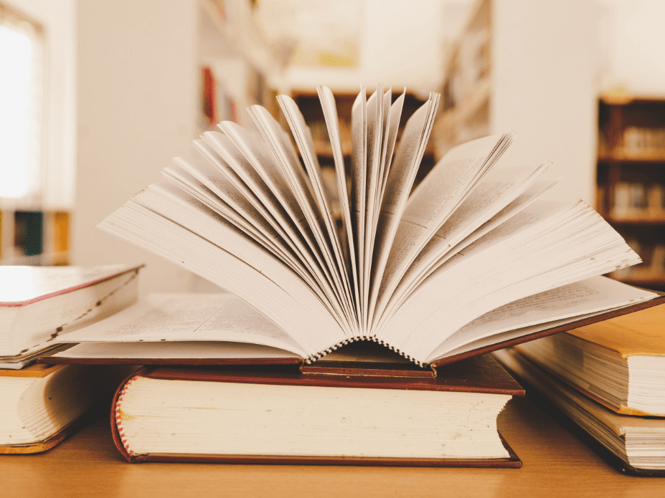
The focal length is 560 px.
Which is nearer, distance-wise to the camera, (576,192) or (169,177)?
(169,177)

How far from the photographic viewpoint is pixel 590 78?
6.00 ft

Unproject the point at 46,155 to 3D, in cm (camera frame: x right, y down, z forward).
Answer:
(-252, -84, 506)

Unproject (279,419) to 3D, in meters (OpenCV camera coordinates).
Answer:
(-0.03, 0.11, 0.36)

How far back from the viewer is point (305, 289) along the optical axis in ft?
1.19

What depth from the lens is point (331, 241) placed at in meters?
0.37

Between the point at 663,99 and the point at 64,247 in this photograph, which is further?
the point at 64,247

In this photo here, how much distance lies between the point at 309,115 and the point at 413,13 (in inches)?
70.6

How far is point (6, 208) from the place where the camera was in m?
3.97

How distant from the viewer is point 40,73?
4.91m

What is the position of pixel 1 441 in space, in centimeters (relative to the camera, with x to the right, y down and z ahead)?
(-21, 12, 37)

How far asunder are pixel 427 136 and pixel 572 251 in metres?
0.12

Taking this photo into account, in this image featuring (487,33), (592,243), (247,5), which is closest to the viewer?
(592,243)

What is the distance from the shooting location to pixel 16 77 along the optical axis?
463cm

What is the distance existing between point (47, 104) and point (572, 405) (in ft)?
18.1

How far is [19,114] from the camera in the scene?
15.4ft

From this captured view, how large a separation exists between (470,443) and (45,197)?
216 inches

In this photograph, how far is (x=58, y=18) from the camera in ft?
16.7

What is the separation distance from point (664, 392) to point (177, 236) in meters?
0.32

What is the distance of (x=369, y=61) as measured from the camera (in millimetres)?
5282

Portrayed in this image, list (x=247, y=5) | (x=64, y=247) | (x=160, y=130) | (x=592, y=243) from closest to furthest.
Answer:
(x=592, y=243)
(x=160, y=130)
(x=247, y=5)
(x=64, y=247)

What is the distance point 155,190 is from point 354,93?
14.1 feet
